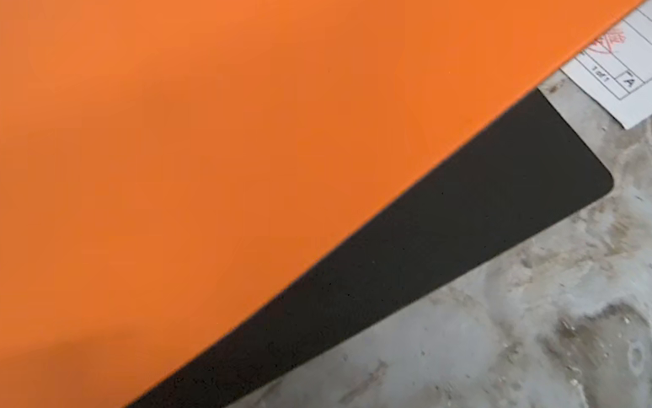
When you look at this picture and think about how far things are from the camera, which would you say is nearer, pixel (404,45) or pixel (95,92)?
pixel (404,45)
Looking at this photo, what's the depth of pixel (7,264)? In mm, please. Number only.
164
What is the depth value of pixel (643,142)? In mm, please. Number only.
216
